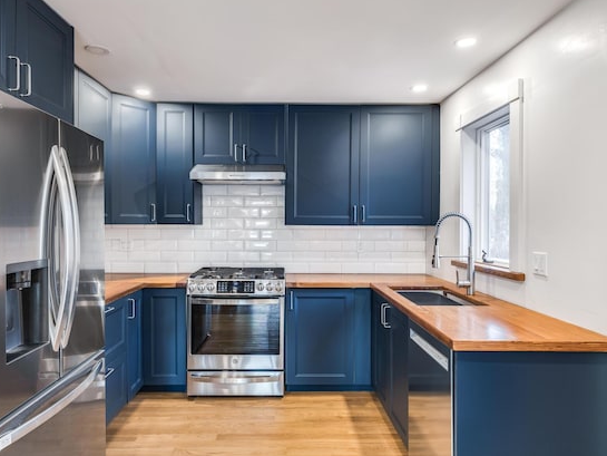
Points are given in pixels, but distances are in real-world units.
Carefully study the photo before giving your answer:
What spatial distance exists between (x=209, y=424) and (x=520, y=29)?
116 inches

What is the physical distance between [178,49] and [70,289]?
147cm

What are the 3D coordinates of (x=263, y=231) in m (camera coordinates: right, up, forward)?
(-0.37, -0.03, 3.69)

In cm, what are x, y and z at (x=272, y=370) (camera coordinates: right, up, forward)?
(-24, -108, 311)

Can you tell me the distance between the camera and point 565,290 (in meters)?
1.90

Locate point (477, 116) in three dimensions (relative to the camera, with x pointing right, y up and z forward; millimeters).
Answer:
(1127, 724, 2707)

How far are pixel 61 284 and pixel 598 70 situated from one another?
89.4 inches

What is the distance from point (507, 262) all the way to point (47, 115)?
2.56 meters

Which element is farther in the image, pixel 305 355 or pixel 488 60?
pixel 305 355

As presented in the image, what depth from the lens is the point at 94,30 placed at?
6.80 ft

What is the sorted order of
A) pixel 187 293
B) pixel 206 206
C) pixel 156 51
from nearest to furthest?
1. pixel 156 51
2. pixel 187 293
3. pixel 206 206

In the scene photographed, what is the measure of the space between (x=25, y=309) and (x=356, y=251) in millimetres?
2754

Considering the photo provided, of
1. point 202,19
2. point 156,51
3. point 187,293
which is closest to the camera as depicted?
point 202,19

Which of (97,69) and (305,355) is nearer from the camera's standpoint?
(97,69)

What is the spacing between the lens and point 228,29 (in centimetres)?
207

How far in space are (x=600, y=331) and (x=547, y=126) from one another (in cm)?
96

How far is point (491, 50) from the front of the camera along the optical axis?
2.37m

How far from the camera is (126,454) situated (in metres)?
2.34

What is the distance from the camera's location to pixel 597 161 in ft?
5.58

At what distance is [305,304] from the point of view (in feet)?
10.4

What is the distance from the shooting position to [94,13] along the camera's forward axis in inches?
74.9

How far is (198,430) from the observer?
2621 millimetres

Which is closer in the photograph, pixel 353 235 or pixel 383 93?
pixel 383 93
